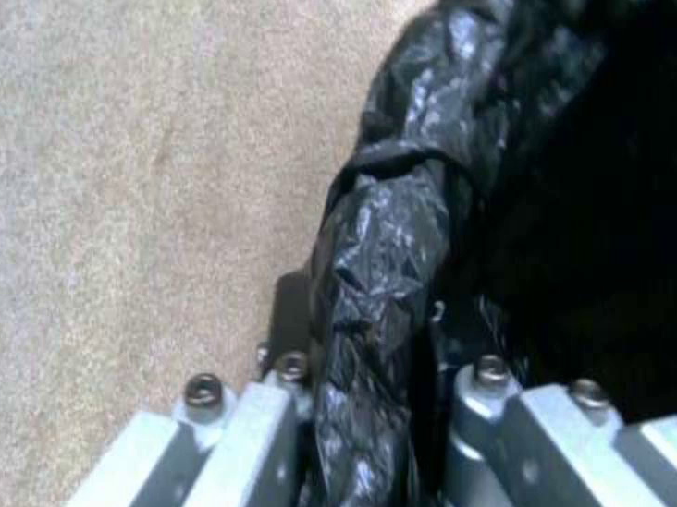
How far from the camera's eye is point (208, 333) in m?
0.343

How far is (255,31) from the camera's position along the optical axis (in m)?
0.388

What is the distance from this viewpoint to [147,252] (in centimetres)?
34.6

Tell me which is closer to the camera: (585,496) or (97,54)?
(585,496)

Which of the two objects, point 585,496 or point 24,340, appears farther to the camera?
point 24,340

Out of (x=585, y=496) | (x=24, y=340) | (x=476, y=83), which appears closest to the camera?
(x=585, y=496)

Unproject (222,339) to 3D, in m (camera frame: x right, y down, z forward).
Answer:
(-0.089, 0.049, 0.344)

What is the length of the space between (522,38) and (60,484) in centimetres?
35.4

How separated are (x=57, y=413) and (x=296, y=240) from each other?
200 mm

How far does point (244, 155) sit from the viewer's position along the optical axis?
0.368 metres

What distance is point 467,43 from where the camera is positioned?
13.8 centimetres

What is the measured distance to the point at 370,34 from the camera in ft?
1.312

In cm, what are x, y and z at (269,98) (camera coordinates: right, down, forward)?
(-5.7, -9.7, 37.9)

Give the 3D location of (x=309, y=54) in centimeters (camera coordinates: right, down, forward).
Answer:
(-2.5, -12.8, 39.0)

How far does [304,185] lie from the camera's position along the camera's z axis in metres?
0.371

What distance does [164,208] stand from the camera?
0.353 metres

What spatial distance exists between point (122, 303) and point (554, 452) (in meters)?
0.328

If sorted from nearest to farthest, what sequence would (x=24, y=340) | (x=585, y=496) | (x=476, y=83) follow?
1. (x=585, y=496)
2. (x=476, y=83)
3. (x=24, y=340)

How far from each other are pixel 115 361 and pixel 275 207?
0.149 m

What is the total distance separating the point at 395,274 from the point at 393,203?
1.6 centimetres

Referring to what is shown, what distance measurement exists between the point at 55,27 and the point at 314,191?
237 mm

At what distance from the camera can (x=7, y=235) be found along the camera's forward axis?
33.7 centimetres
